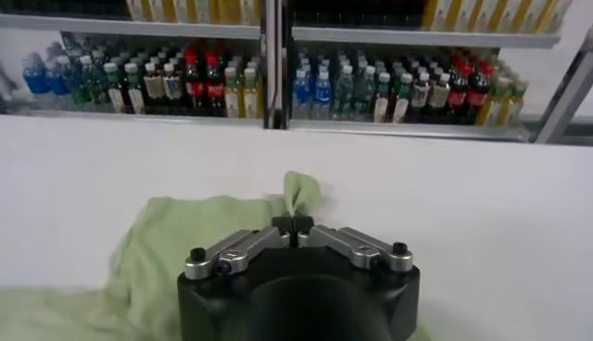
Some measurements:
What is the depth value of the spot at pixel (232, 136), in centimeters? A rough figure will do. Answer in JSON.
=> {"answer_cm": 28}
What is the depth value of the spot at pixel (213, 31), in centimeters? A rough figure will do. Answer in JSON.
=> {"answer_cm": 98}
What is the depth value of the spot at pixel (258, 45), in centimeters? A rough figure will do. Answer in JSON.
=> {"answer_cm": 120}
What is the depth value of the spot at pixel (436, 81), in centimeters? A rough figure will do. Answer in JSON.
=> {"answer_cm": 108}
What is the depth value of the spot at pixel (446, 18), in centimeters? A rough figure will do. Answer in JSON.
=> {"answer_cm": 97}
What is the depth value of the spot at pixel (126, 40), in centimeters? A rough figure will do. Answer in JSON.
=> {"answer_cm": 122}
